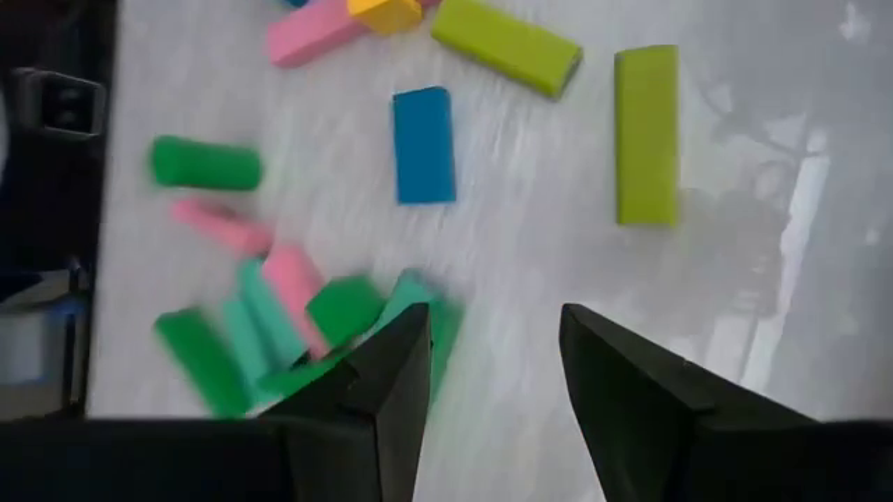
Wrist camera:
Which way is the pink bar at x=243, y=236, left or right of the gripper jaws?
left

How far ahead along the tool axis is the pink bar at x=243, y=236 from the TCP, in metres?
approx. 0.183 metres

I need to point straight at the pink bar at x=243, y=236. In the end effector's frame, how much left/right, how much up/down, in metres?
left 0.142 metres and down 0.038 metres

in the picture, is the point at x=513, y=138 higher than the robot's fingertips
yes

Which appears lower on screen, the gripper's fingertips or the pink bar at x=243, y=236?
the gripper's fingertips

